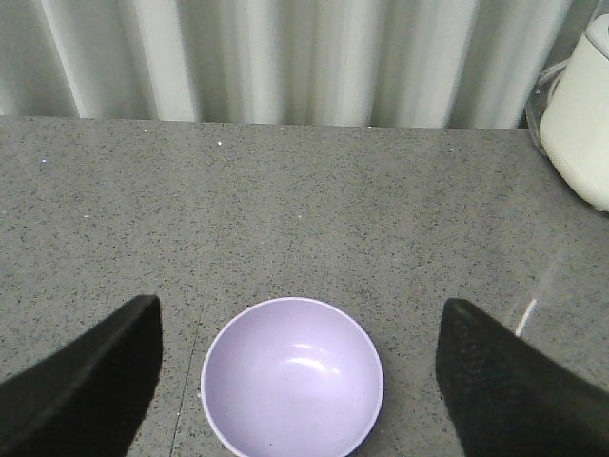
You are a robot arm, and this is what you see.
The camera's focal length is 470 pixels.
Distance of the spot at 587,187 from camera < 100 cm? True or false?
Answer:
True
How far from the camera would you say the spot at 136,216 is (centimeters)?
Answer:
55.4 cm
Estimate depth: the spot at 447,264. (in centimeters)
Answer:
50.9 cm
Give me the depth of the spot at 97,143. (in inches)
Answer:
25.8 in
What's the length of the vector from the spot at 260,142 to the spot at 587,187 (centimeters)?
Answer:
40.8 cm
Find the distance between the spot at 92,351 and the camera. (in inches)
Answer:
3.5 in
